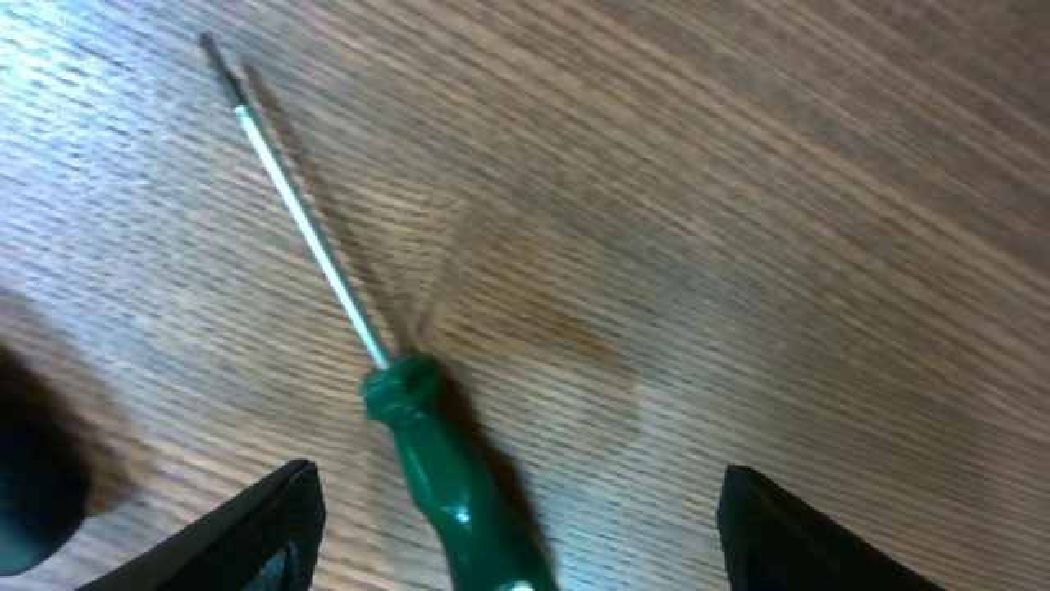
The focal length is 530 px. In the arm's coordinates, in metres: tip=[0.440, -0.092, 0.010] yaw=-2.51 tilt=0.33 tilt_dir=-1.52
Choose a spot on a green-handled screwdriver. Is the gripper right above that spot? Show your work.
Green-handled screwdriver: pixel (494, 552)
Where the gripper would land: (501, 439)
Offset right in the picture ≈ -0.004 m
Offset up in the picture ≈ -0.018 m
Picture right, in the arm's axes = (cos(yaw), sin(yaw)) = (cos(-2.51), sin(-2.51)) = (-0.807, -0.590)
Picture up, in the arm's axes = (-sin(yaw), cos(yaw)) = (0.590, -0.807)
Move = offset right * picture right + offset up * picture up = -0.004 * (-0.807, -0.590) + (-0.018) * (0.590, -0.807) = (-0.007, 0.017) m
New position = tip + move = (0.440, -0.092) + (-0.007, 0.017) = (0.433, -0.075) m
Distance to move = sqrt((-0.007)^2 + 0.017^2) = 0.018 m
Lined up (within 0.02 m)? 0.018 < 0.02, so yes
